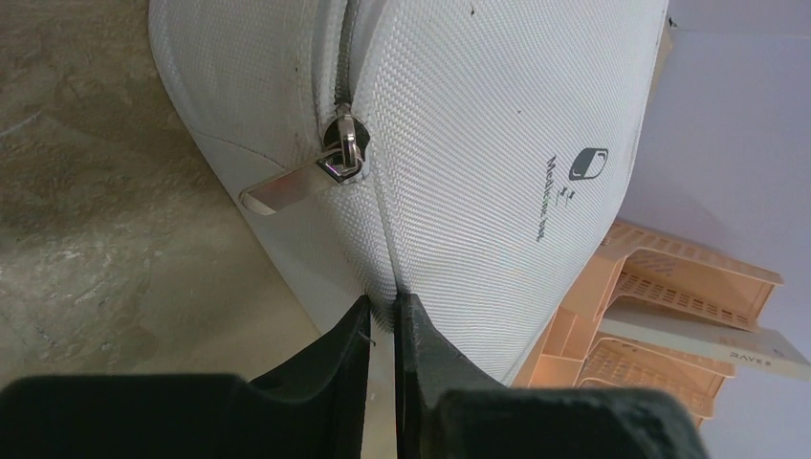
- how far is the medicine kit at (497, 123) off the gripper centerline, left or right?
a: right by 3.9 cm
b: left by 3.9 cm
- a
- Looking down the gripper's axis, how far ahead of the tips is the medicine kit at (497, 123)?
a: 20.6 cm
b: 9.8 cm
c: 4.6 cm
d: 43.5 cm
- c
